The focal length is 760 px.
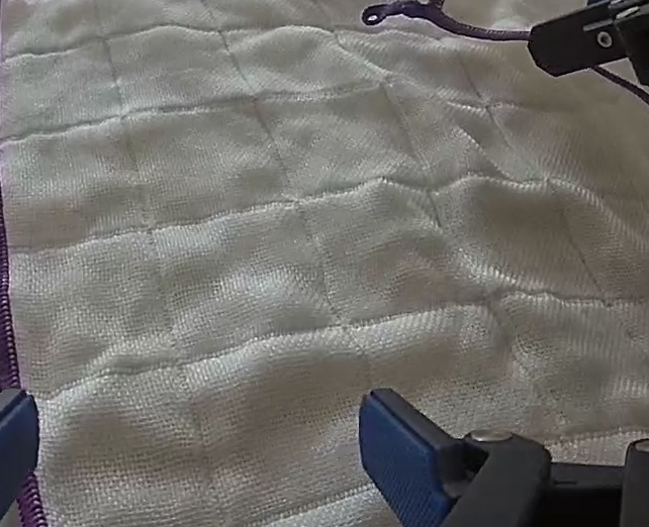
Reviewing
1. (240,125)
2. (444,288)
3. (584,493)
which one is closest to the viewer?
(584,493)

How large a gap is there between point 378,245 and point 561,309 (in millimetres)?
63

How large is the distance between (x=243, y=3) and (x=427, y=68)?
0.08 metres

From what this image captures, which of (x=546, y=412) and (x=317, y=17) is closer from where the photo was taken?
(x=546, y=412)

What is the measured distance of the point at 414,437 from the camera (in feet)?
0.39

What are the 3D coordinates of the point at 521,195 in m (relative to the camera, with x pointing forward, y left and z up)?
(0.266, -0.072, 0.024)

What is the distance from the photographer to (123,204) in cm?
22.9

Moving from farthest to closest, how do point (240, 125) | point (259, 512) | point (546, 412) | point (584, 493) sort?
point (240, 125)
point (546, 412)
point (259, 512)
point (584, 493)

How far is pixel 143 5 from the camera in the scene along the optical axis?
296 mm

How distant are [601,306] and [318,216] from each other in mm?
99

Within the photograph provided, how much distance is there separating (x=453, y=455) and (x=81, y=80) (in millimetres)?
211

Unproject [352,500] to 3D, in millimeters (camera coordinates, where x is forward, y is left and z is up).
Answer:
(181, -8, -59)

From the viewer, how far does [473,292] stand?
0.23 meters

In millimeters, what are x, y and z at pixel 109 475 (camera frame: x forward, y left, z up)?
(176, 52, -53)

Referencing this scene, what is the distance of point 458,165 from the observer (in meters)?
0.27

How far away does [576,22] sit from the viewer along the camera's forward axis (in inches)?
8.94

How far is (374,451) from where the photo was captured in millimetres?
136

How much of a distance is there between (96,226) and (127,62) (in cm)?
8.2

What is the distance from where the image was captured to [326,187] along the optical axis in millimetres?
247

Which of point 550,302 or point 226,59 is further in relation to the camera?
point 226,59

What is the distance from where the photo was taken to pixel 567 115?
0.30m

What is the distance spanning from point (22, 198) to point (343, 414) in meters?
0.12

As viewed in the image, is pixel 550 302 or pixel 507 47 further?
pixel 507 47
